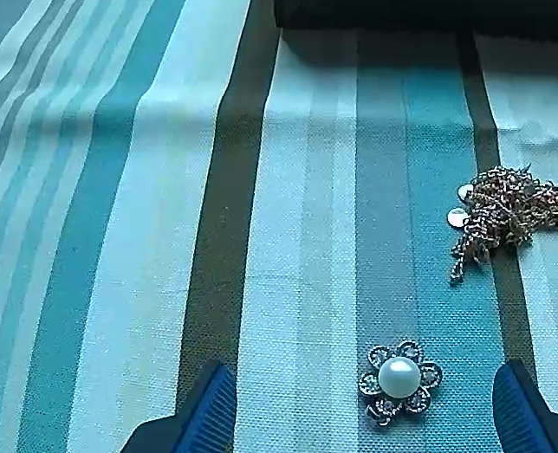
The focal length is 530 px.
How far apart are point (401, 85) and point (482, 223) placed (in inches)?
2.75

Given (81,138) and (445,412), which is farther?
(81,138)

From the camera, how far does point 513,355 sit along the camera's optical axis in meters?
0.13

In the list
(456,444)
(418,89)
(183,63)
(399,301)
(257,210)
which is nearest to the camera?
(456,444)

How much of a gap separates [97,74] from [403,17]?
0.434ft

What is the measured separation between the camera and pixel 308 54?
0.682 ft

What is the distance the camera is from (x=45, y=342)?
154 mm

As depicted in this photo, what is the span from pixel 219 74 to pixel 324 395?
0.433 feet

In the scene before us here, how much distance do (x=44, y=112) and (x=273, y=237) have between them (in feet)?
0.40

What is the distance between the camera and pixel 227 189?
175 mm

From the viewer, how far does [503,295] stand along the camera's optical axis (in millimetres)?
143

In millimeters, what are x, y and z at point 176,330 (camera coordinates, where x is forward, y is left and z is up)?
(151, 30, -30)

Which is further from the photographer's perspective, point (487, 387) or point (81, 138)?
point (81, 138)

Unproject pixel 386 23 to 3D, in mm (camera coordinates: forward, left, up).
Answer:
(207, -42, 85)

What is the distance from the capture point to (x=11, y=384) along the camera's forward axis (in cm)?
14.8

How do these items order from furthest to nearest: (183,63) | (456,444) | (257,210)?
1. (183,63)
2. (257,210)
3. (456,444)

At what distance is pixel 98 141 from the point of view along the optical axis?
0.641 feet

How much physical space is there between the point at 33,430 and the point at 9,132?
12.7 centimetres

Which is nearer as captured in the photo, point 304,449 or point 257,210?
point 304,449

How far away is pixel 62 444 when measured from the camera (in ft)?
0.45

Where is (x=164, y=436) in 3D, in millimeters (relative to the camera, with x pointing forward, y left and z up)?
(94, 23, -39)

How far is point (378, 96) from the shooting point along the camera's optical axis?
0.19 meters

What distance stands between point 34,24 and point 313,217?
20.0 centimetres
